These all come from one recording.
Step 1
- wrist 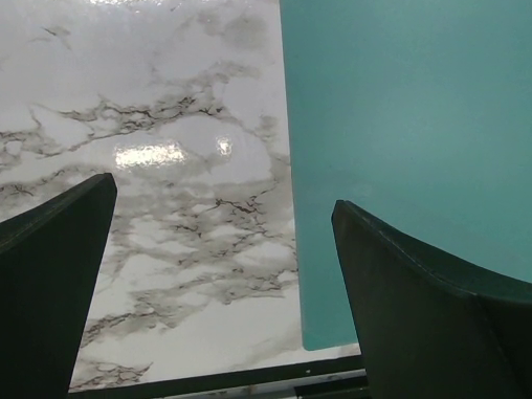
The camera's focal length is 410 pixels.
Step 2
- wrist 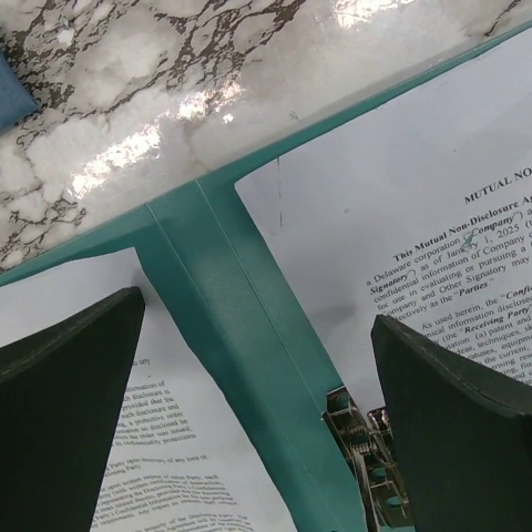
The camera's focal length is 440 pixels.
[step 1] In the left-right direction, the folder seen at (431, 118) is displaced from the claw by 14.7 cm to the right.
